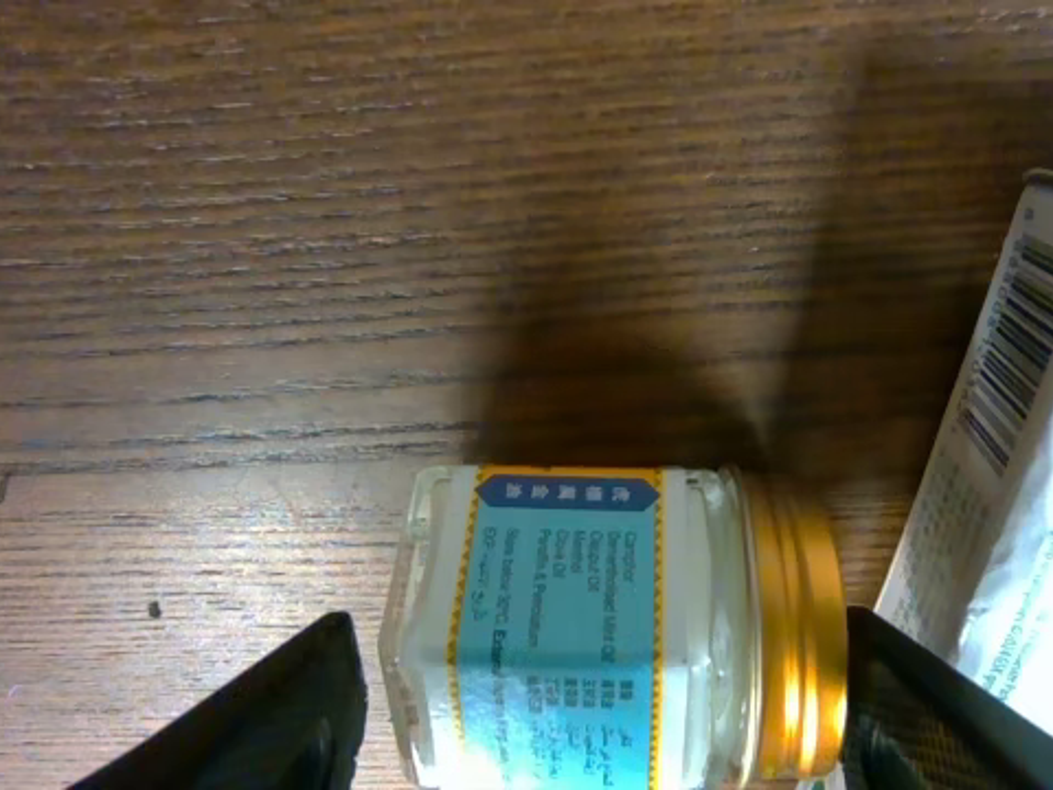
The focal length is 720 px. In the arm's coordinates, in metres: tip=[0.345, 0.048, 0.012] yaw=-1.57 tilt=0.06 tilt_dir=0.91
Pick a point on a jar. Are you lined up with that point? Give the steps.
Jar: at (613, 639)
Going straight down, the gripper lands at: (597, 649)
Gap right in the image: about 0.003 m
Gap up in the image: about 0.014 m
Image right, in the arm's axes = (cos(yaw), sin(yaw)) = (cos(-1.57), sin(-1.57)) = (0.001, -1.000)
Image up, in the arm's axes = (-sin(yaw), cos(yaw)) = (1.000, 0.001)
Move = gap right * image right + gap up * image up = 0.003 * (0.001, -1.000) + 0.014 * (1.000, 0.001) = (0.014, -0.003) m
Target = tip + move = (0.345, 0.048) + (0.014, -0.003) = (0.359, 0.045) m
Distance to move = sqrt(0.014^2 + (-0.003)^2) = 0.014 m
Lined up (within 0.02 m)? 0.014 < 0.02, so yes
